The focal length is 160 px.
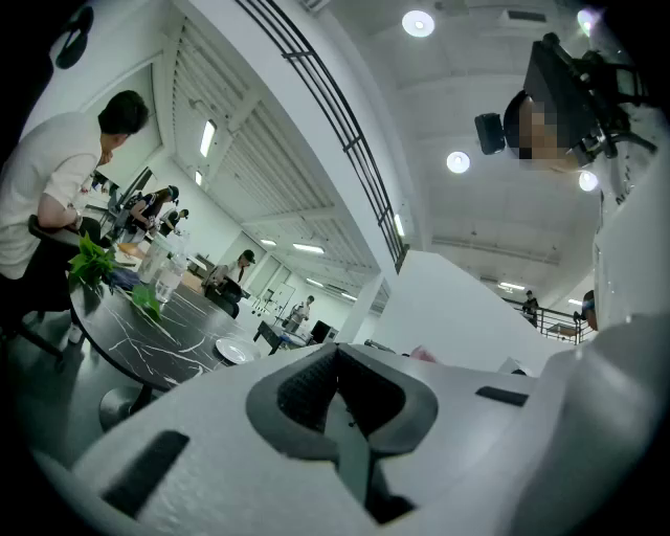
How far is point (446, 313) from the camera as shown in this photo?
9.479 ft

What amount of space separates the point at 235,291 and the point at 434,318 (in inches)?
139.96

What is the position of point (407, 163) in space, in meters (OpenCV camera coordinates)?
(1.719, -2.474, 3.206)

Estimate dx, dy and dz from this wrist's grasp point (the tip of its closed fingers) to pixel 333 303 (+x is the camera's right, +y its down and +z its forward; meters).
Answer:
(-0.102, 1.296, 5.665)

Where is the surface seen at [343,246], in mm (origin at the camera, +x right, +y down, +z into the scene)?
(184, -474, 3642)

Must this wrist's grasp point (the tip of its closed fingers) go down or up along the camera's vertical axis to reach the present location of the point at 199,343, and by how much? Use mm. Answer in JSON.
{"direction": "down", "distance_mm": 196}

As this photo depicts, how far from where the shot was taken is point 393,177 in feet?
11.461

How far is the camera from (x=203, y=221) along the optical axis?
4662mm

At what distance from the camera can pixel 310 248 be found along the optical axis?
3853 millimetres

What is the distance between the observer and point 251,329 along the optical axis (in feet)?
12.765

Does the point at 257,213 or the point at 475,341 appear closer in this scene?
the point at 475,341

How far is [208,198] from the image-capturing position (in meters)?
4.594

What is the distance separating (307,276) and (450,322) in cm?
484.0

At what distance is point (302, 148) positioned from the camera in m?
1.517

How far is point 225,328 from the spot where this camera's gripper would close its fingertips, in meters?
0.781

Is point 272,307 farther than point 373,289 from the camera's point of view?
Yes

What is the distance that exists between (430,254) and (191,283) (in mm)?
4834

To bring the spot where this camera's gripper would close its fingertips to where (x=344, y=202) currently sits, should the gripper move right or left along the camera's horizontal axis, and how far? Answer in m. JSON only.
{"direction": "right", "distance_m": 0.111}

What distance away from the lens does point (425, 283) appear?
3.435 m

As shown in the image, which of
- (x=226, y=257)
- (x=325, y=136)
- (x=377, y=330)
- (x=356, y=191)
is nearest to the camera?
(x=325, y=136)

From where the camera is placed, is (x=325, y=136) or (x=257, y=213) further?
(x=257, y=213)

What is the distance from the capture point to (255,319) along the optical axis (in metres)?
3.969

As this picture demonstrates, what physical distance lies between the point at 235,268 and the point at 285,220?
1.847m

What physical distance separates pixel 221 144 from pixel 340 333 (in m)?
4.427

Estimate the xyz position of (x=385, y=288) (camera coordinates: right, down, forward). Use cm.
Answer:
(121.8, 52.9, 374.6)

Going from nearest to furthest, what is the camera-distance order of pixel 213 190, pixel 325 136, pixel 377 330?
pixel 325 136 → pixel 377 330 → pixel 213 190

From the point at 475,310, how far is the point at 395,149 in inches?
156.95
